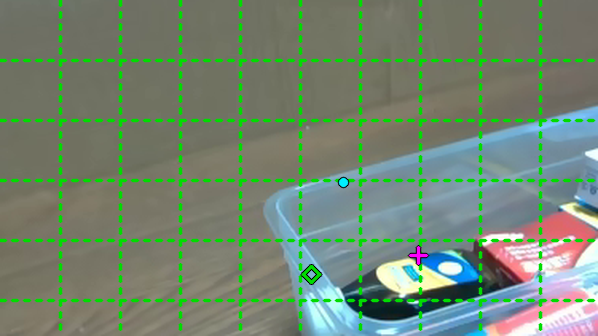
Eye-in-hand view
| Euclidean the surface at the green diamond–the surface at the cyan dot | 86 mm |
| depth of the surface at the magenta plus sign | 363 mm |
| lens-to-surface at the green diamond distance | 240 mm |
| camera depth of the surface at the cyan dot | 314 mm |
